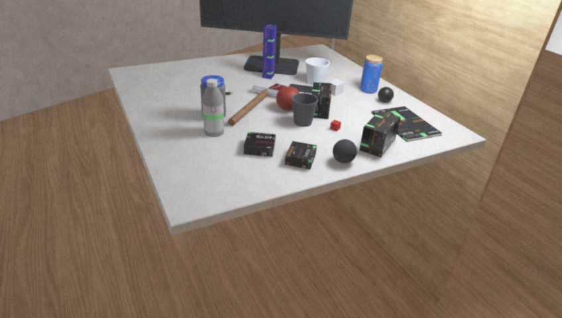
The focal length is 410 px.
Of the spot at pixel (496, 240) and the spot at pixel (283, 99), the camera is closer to the spot at pixel (283, 99).
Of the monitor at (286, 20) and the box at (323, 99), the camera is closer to the box.
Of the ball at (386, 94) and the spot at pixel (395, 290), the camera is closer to the ball at (386, 94).
